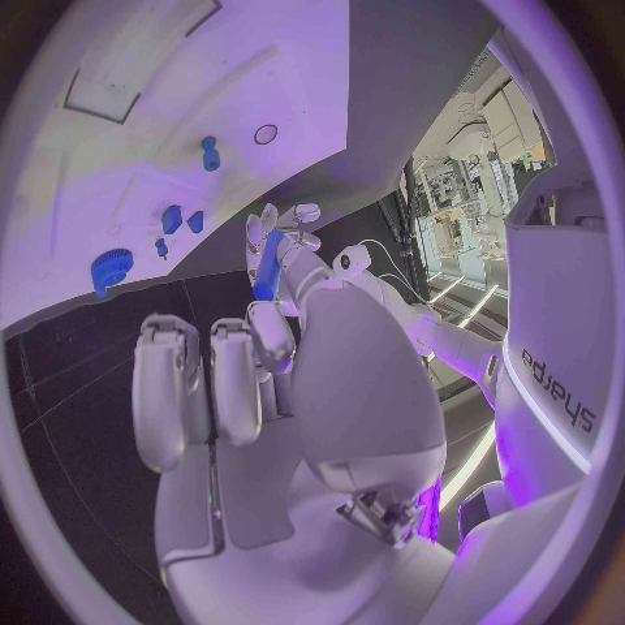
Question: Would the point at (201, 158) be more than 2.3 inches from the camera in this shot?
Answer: Yes

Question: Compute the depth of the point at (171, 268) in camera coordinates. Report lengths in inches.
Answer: 11.3 inches

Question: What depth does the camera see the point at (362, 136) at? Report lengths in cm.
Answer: 18.0 centimeters

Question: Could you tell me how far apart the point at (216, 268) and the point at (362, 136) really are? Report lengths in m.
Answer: 0.456 meters

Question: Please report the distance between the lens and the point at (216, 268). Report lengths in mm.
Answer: 472 millimeters

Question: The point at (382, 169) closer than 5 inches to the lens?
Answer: No

